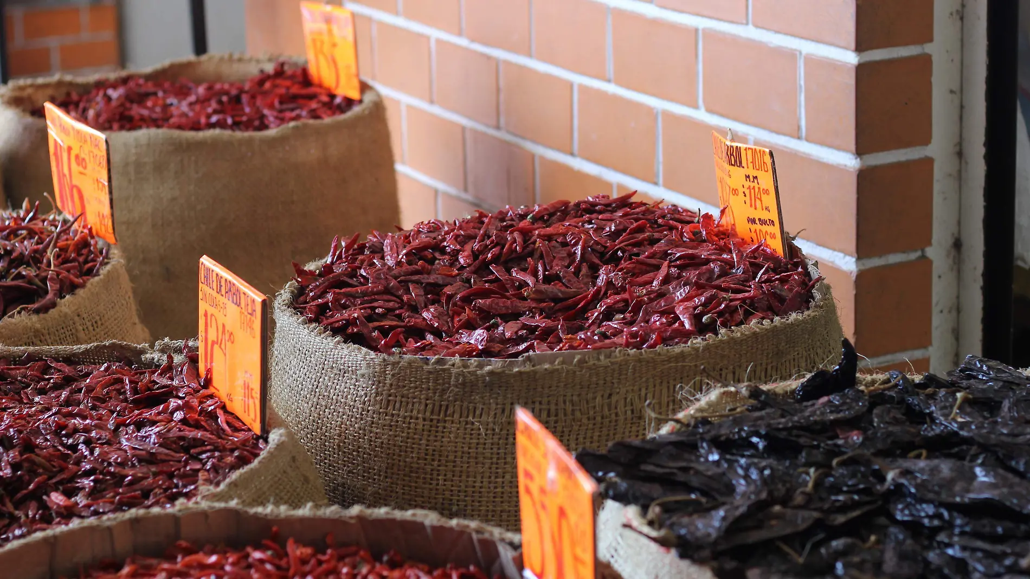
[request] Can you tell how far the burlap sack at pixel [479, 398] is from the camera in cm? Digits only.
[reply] 155
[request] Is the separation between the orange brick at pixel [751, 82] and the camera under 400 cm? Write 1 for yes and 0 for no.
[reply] 1
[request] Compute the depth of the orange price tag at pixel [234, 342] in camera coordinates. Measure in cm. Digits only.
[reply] 159
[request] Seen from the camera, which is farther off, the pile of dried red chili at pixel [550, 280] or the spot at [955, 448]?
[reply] pile of dried red chili at pixel [550, 280]
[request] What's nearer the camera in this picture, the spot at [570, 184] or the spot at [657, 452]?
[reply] spot at [657, 452]
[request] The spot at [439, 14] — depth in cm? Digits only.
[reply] 276
